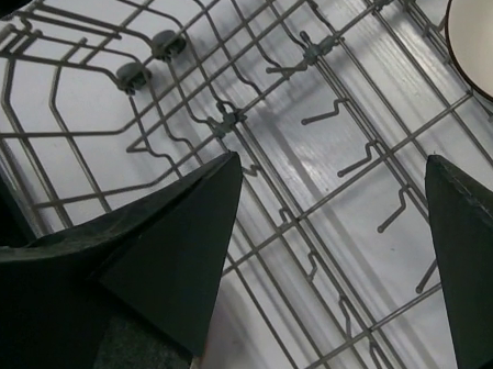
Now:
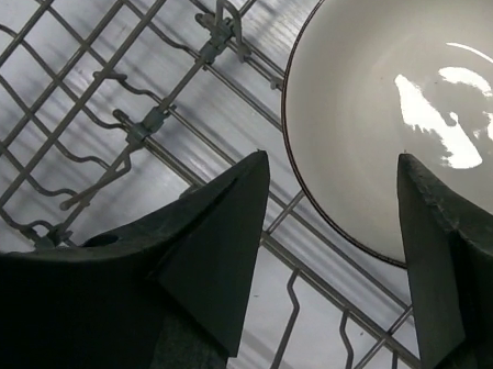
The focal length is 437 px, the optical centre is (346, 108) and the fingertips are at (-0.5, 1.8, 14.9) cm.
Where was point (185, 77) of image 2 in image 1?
[357, 17]
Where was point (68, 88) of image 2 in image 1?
[275, 8]
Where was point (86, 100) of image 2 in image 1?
[284, 17]
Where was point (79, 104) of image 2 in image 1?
[279, 20]
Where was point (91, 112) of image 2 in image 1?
[286, 27]
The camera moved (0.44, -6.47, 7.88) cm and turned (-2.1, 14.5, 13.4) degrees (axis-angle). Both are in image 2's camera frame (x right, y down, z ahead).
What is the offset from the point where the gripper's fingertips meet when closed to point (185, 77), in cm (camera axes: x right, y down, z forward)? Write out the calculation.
Match in image 1: (357, 17)
Lens distortion: small
With the camera's turn undone = (357, 17) rotated by (2.1, -14.5, -13.4) degrees = (221, 10)
Shift in y = 10 − 77 = -67 px
Pixels from centre = 10 − 108 = -98 px
Depth = (focal length × move down − pixels from centre × move ahead) / shift = (437 × (-6.47) − (-98) × 7.88) / (-67) = (-2827.39 − (-772.24)) / (-67) = -2055.15 / (-67) = 30.7 cm
Right of the camera = (x − centre x) × depth / focal length = (185 − 346) × 30.7 / 437 = -11.3 cm
Down from the camera = (y − centre y) × depth / focal length = (77 − 108) × 30.7 / 437 = -2.2 cm
From the fingertips = (right, down, depth) − fingertips = (-11.3, -2.2, 30.7) − (-0.5, 1.8, 14.9) = (-10.8, -4.0, 15.8) cm
Is that point where the fingertips would close? no
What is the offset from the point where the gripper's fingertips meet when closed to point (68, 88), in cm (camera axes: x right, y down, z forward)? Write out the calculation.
Match in image 1: (275, 8)
Lens distortion: small
With the camera's turn undone = (275, 8) rotated by (2.1, -14.5, -13.4) degrees = (127, 17)
Shift in y = 17 − 88 = -71 px
Pixels from centre = 17 − 108 = -91 px
Depth = (focal length × move down − pixels from centre × move ahead) / shift = (437 × (-6.47) − (-91) × 7.88) / (-71) = (-2827.39 − (-717.08)) / (-71) = -2110.31 / (-71) = 29.7 cm
Right of the camera ≈ -19.2 cm
Down from the camera ≈ -1.4 cm
From the fingertips = (right, down, depth) − fingertips = (-19.2, -1.4, 29.7) − (-0.5, 1.8, 14.9) = (-18.7, -3.2, 14.8) cm
Is that point where the fingertips would close? no
